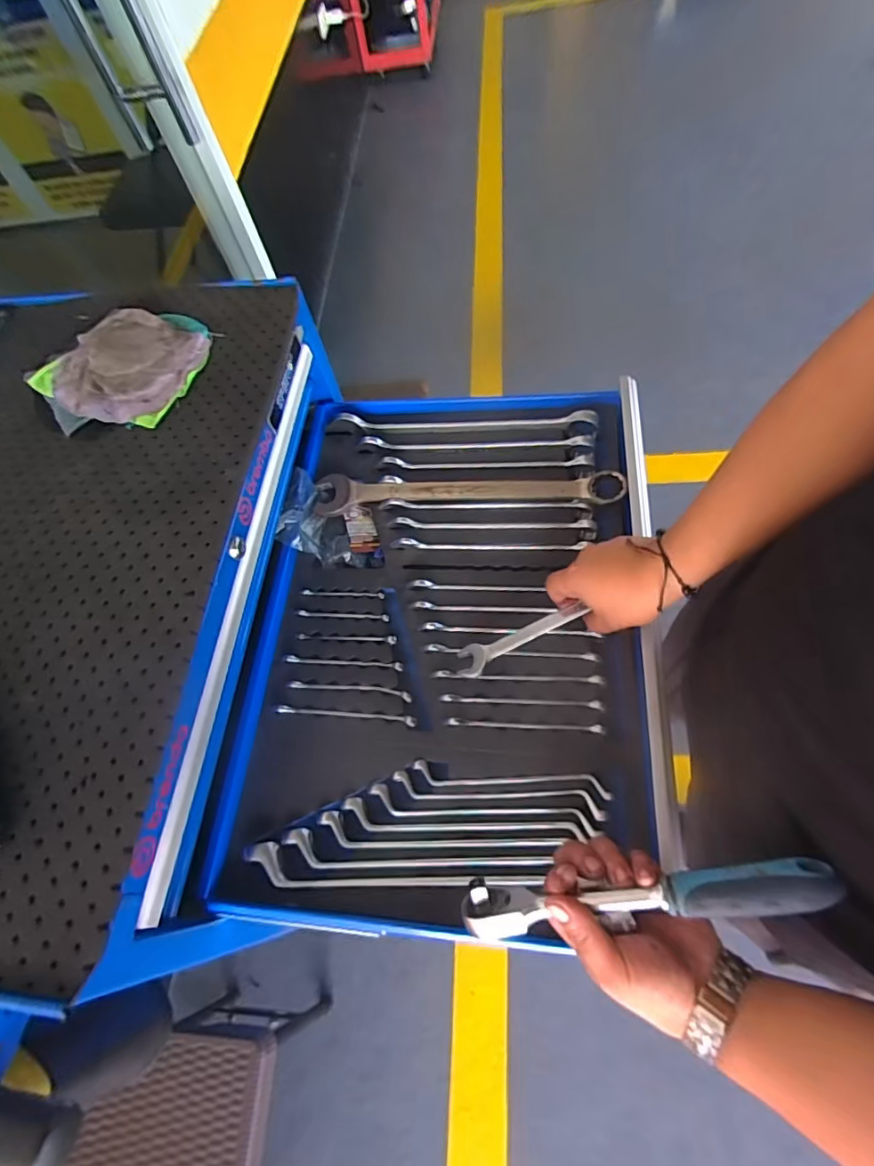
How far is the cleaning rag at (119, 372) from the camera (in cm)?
57.6
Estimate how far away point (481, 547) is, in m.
0.602
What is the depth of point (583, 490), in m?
0.628
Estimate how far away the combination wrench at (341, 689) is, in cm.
55.9
